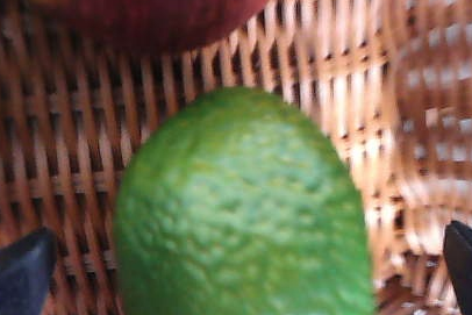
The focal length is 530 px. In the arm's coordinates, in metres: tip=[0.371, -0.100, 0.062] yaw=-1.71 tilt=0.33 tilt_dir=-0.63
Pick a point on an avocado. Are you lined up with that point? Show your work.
Avocado: pixel (243, 264)
Where the gripper would land: (256, 238)
Gap right in the image ≈ -0.006 m
Gap up in the image ≈ 0.003 m
Image right, in the arm's axes = (cos(yaw), sin(yaw)) = (cos(-1.71), sin(-1.71)) = (-0.139, -0.990)
Image up, in the arm's axes = (-sin(yaw), cos(yaw)) = (0.990, -0.139)
Move = gap right × image right + gap up × image up = -0.006 × (-0.139, -0.990) + 0.003 × (0.990, -0.139) = (0.004, 0.006) m
New position = tip + move = (0.371, -0.100) + (0.004, 0.006) = (0.375, -0.094) m
Distance to move = √(0.004² + 0.006²) = 0.007 m
Lined up (within 0.02 m)? 0.007 < 0.02, so yes
